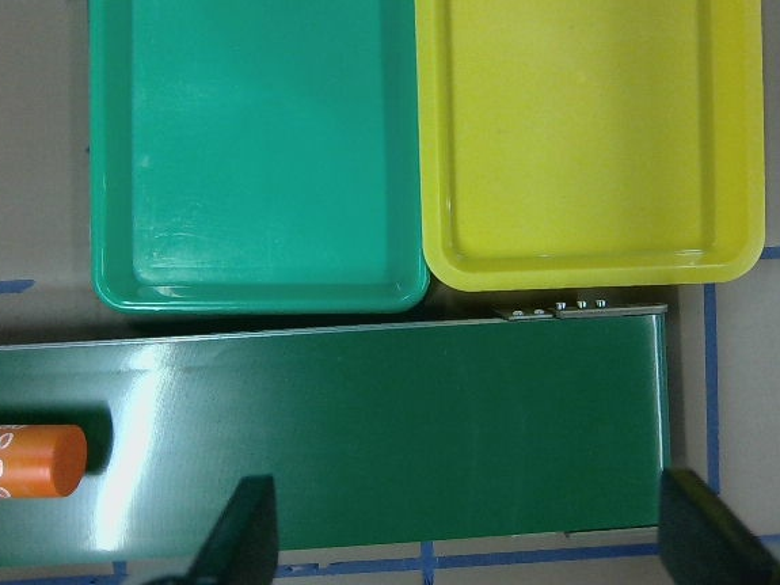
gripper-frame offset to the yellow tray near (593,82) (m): right 0.13, then up 0.17, then forward 0.36
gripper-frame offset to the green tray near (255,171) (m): left 0.14, then up 0.10, then forward 0.35
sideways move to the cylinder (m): left 0.26
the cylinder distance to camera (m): 0.40
